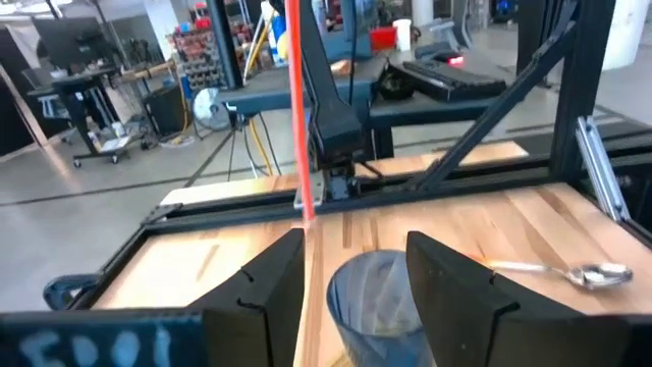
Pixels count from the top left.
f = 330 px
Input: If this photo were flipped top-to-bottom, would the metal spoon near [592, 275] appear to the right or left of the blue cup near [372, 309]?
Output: right
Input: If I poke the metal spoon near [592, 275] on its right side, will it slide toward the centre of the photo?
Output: yes
